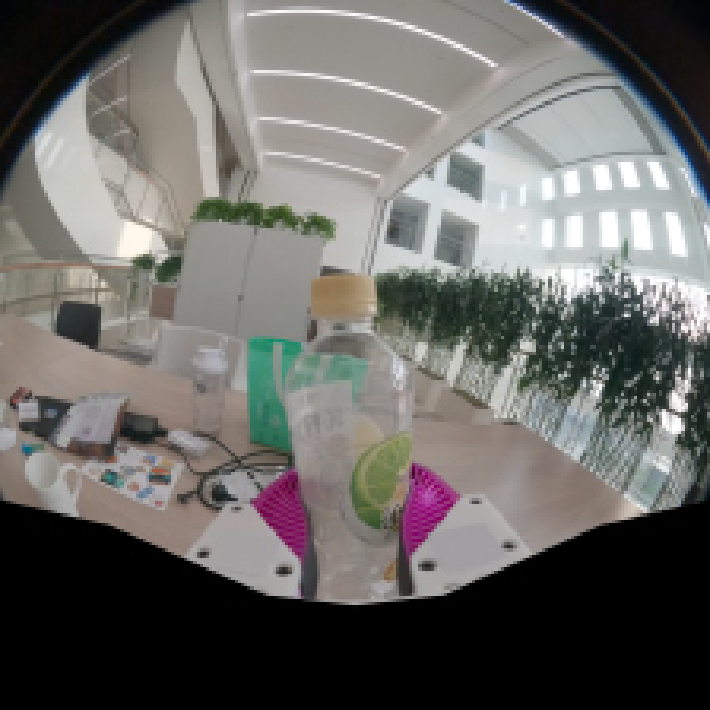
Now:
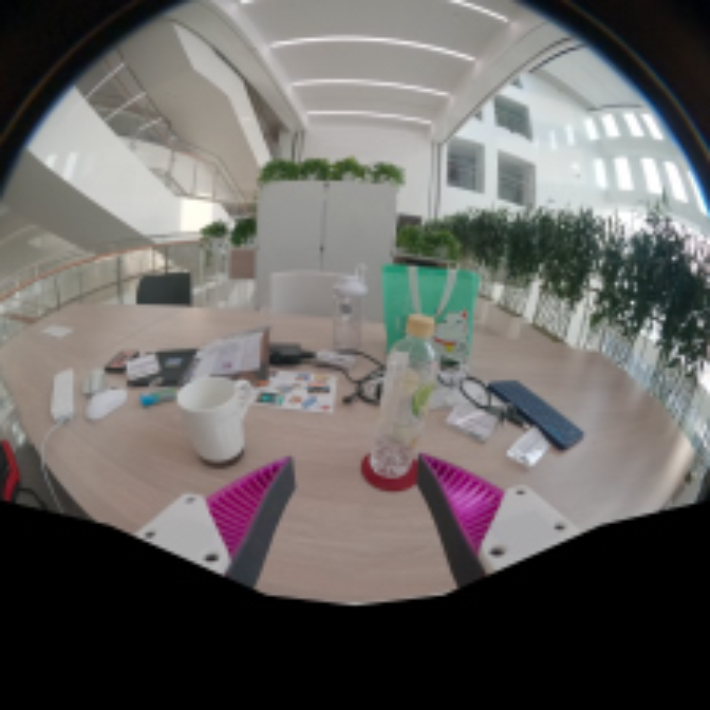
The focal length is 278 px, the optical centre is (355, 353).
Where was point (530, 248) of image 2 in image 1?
[458, 311]
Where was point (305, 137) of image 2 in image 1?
[256, 178]
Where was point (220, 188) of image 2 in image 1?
[164, 216]
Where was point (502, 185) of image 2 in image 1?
[440, 245]
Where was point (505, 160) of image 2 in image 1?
[448, 220]
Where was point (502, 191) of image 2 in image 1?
[439, 251]
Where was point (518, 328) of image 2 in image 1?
[438, 392]
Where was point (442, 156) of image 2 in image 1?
[385, 213]
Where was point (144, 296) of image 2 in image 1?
[61, 323]
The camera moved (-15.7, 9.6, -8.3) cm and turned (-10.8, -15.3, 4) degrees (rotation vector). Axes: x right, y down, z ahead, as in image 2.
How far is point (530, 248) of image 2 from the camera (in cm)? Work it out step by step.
Match in image 1: (458, 311)
Lens distortion: too large to triangulate
Depth by eye ≈ 275.7 cm
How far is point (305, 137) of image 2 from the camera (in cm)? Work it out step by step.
Match in image 1: (256, 178)
Lens distortion: too large to triangulate
Depth by eye ≈ 605.9 cm
